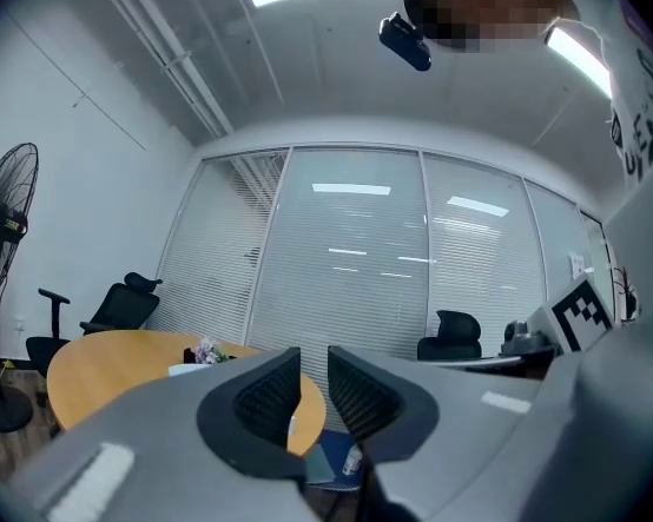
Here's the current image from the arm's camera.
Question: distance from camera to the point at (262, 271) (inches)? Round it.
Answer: 46 in

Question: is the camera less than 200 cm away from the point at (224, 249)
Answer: yep

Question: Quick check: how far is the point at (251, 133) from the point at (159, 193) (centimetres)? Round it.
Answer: 115 cm

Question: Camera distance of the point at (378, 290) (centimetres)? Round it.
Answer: 105 cm

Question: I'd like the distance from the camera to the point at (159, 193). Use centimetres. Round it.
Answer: 127 cm

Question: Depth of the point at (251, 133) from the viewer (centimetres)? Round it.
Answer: 158 cm

